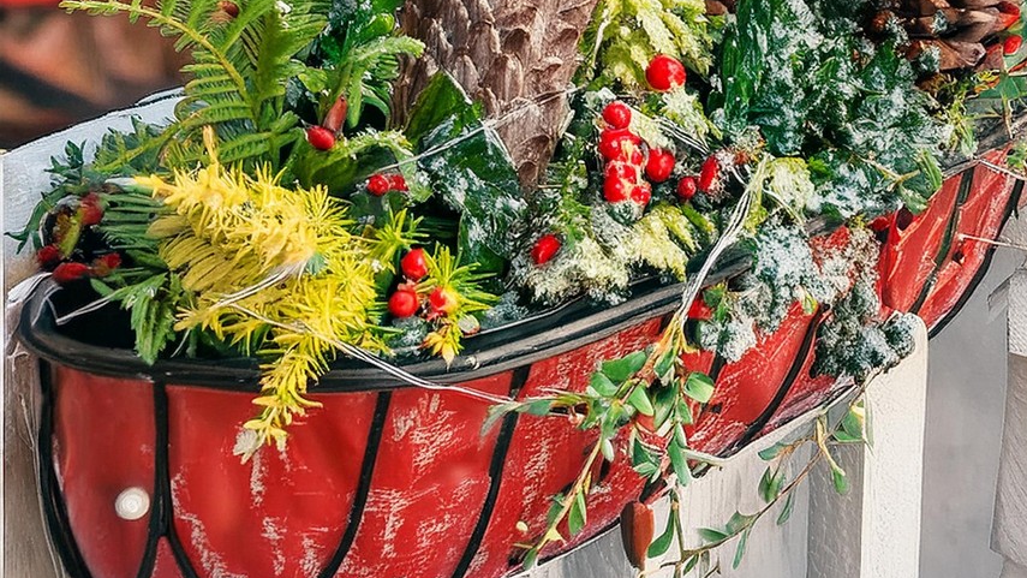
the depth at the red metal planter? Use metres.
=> 1.44 m.
